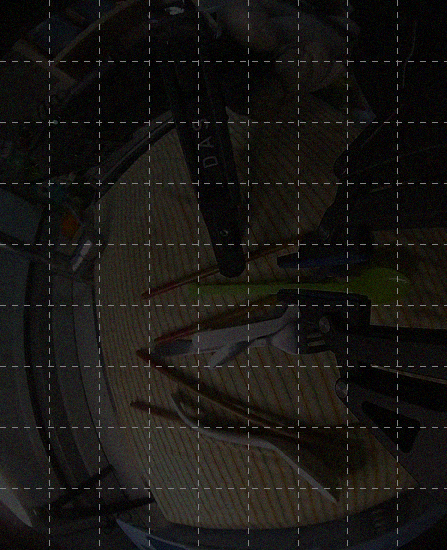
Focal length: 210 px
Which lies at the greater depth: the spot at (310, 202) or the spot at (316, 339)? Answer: the spot at (310, 202)
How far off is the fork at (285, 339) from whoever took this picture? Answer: ~13.7 cm
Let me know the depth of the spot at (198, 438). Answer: ~14.9 cm
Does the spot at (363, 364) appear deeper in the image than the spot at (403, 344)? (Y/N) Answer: Y
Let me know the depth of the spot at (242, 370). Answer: ~15.3 cm
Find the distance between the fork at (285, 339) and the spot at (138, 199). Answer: ~25.9 cm
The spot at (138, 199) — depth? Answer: ~26.4 cm
